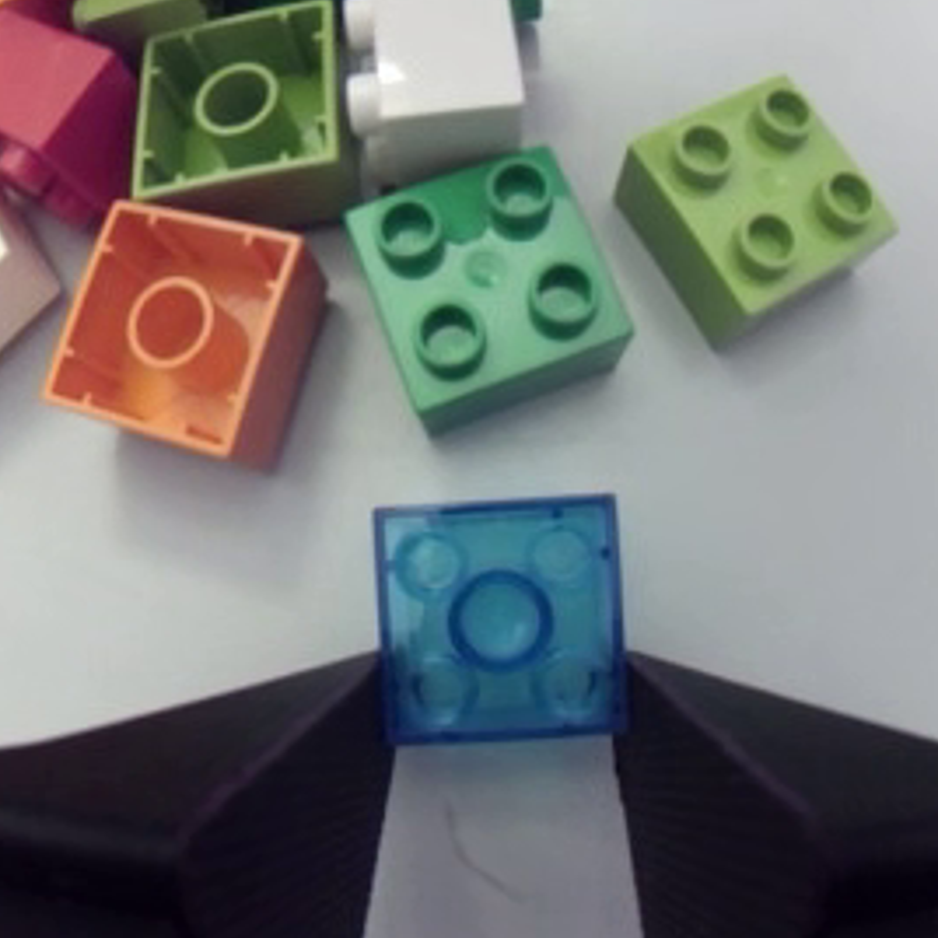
**the lone brick, width
A rough figure will do. Tell me briefly.**
The true width of the lone brick is 31mm.

**depth from camera for the lone brick
A rough figure will do. Use a full sentence.**
Looking through the camera, the lone brick is about 99mm away.

